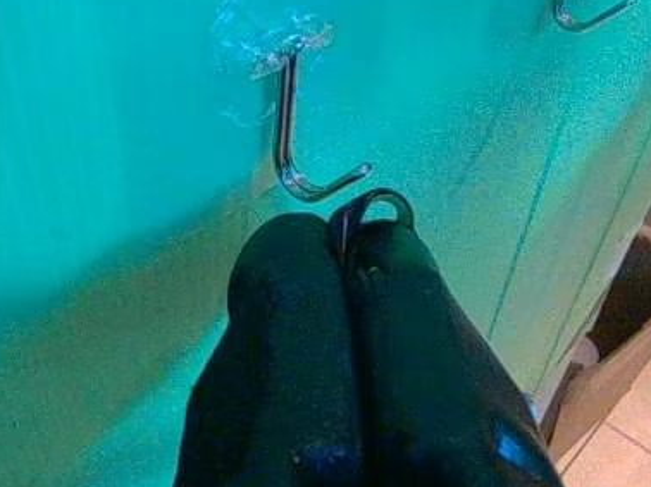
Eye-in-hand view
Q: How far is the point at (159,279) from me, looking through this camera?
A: approximately 10.4 cm
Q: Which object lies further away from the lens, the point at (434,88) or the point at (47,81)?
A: the point at (434,88)
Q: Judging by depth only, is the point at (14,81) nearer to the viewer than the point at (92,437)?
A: yes
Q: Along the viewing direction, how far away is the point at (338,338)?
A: approximately 7.6 cm
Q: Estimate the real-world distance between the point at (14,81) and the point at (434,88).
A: approximately 9.0 cm
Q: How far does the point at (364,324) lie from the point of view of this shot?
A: approximately 7.9 cm
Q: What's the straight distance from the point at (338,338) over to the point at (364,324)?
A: approximately 0.5 cm
